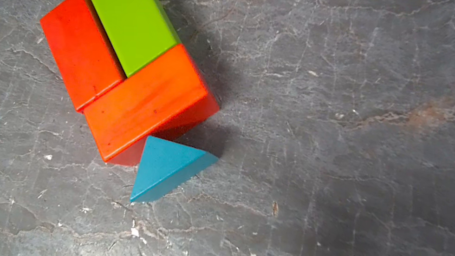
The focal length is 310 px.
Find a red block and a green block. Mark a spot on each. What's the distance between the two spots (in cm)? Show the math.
Red block: at (82, 51), depth ≈ 16.5 cm
Green block: at (132, 14), depth ≈ 16.2 cm
Offset across the image ≈ 3.2 cm
Depth offset = 16.5 - 16.2 = 0.3 cm
Distance = √(offset across the image² + depth offset²) = √(3.2² + 0.3²) = 3.2 cm
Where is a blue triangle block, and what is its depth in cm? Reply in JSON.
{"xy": [172, 161], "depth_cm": 14.2}
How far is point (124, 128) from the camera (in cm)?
15.2
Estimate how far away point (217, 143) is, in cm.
16.9
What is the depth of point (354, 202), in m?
0.148
